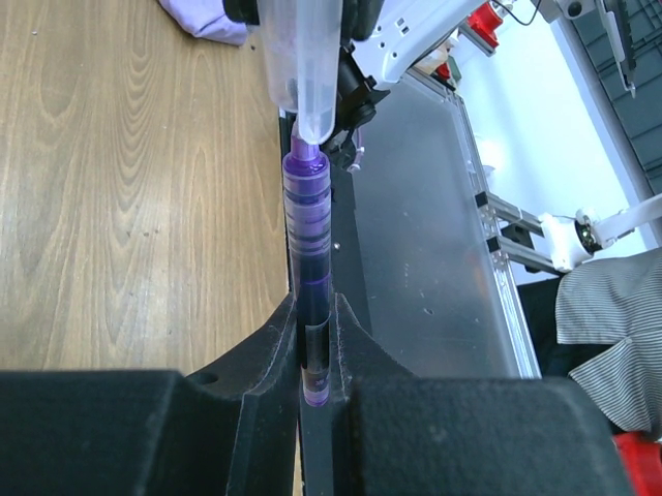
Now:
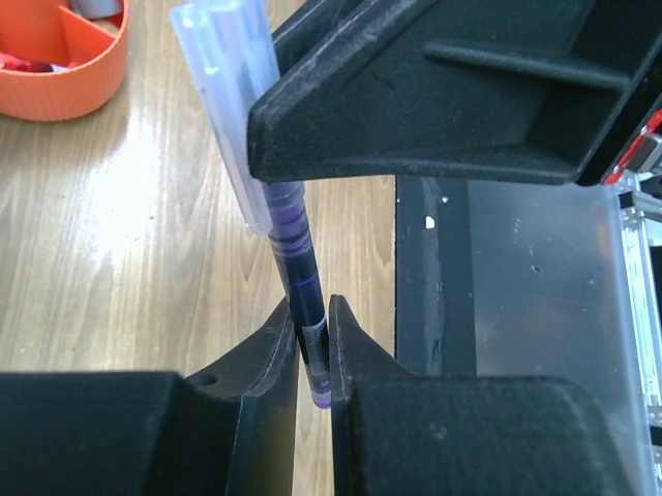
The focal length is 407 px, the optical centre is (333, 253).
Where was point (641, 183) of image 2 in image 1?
[502, 230]
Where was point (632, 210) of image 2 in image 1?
[499, 253]
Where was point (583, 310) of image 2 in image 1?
[473, 347]
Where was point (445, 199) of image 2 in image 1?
[337, 246]
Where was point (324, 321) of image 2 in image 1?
moved
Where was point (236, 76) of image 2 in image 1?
moved
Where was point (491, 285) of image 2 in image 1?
[389, 329]
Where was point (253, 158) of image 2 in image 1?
moved
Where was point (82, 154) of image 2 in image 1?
out of view
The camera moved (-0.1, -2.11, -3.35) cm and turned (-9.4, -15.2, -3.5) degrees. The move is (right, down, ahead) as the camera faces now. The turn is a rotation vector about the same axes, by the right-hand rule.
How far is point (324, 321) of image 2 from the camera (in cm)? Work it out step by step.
In image 1: it moved, so can't triangulate
Depth ≈ 12.4 cm
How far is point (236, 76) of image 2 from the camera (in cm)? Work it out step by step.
In image 1: it moved, so can't triangulate
Depth ≈ 7.2 cm
